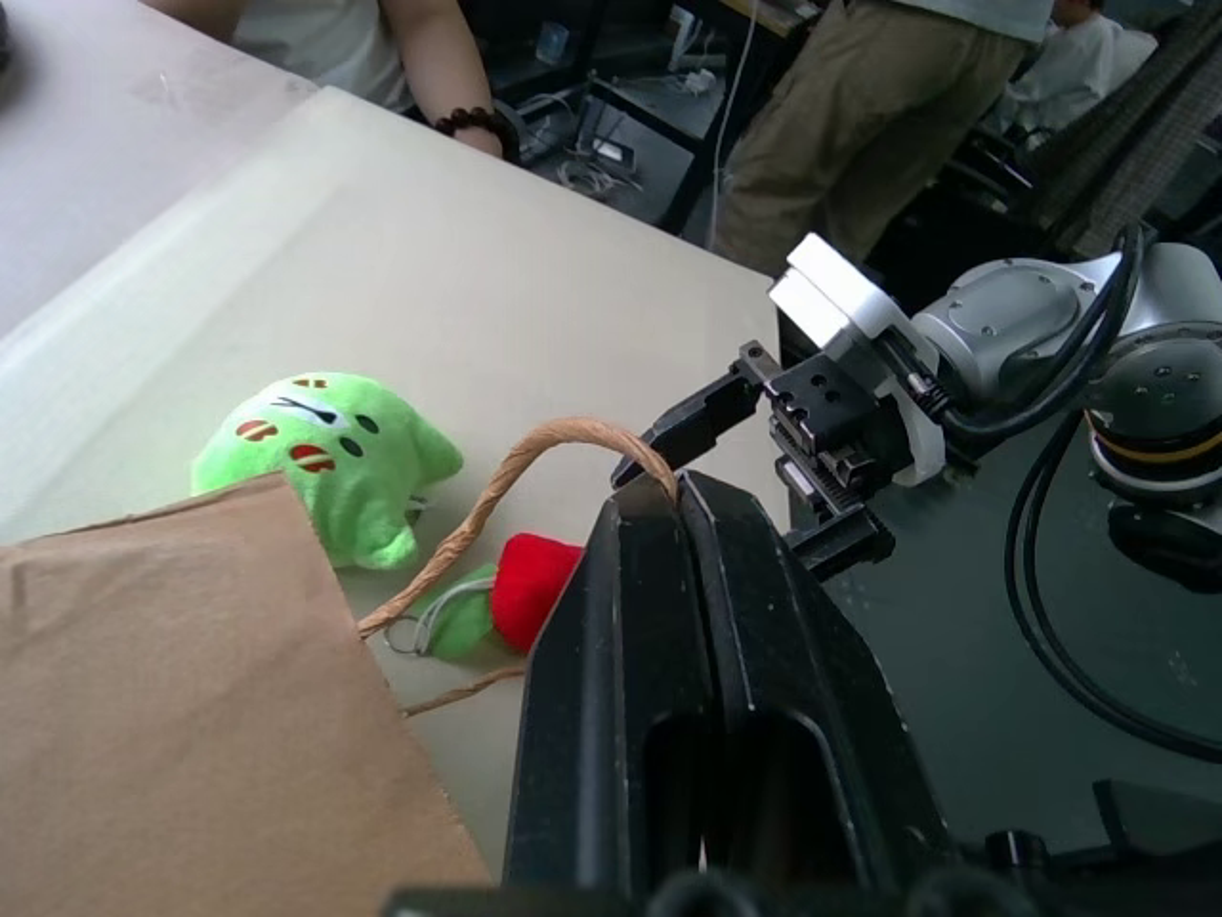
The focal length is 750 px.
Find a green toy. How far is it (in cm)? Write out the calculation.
Position in the image: (358, 453)
Endpoints: (234, 411), (410, 502)
Size in pixels = √((410 − 234)² + (502 − 411)²) = 198 px
True size ≈ 6.6 cm
Depth = focal length × true size ÷ size in pixels = 750 × 6.6 ÷ 198 = 25.0 cm
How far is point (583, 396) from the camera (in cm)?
40.2
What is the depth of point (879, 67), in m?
0.942
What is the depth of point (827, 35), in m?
0.969
